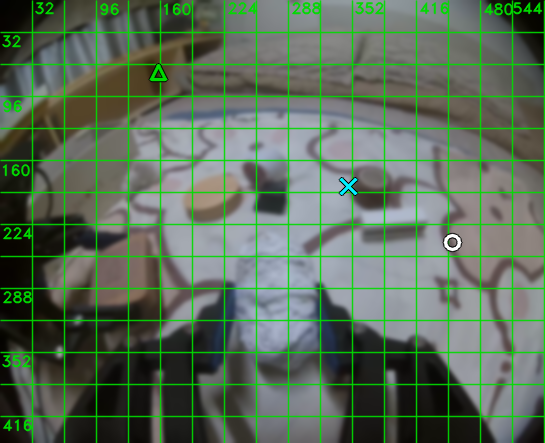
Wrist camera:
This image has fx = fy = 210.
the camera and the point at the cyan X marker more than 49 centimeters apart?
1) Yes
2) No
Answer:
2
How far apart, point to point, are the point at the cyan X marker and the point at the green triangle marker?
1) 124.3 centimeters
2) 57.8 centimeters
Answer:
1
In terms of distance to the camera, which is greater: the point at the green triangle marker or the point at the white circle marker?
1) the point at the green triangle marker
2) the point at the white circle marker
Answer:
1
